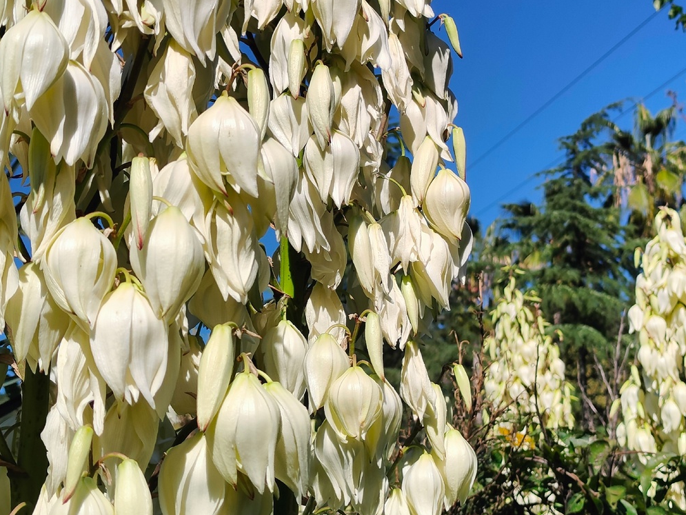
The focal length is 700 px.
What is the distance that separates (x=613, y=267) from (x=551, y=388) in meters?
8.25

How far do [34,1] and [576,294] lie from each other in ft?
34.8

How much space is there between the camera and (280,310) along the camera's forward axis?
0.58 metres

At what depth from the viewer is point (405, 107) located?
0.67 m

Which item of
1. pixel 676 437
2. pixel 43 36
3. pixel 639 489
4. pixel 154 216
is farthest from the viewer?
pixel 676 437

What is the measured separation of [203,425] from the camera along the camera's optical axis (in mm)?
452

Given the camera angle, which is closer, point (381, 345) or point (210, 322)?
point (210, 322)

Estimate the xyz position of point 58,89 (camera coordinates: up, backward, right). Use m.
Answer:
(0.11, -0.44, -0.18)

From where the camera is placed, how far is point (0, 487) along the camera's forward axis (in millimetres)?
611

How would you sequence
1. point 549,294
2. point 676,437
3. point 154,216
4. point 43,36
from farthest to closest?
point 549,294 > point 676,437 > point 154,216 > point 43,36

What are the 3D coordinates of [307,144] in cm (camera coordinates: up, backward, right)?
(10, -62, -3)

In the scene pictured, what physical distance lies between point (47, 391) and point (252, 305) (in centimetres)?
18

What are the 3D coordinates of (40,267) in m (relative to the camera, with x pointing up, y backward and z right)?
(-0.01, -0.48, -0.21)

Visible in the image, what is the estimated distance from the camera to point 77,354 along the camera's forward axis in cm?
45

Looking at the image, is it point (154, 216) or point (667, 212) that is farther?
point (667, 212)

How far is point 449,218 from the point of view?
2.16ft

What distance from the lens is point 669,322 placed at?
213 cm

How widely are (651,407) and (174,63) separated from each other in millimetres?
2057

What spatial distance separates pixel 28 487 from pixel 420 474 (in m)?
0.34

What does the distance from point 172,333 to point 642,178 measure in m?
10.9

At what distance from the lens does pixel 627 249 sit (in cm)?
1068

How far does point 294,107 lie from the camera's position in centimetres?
63

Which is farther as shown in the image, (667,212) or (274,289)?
(667,212)
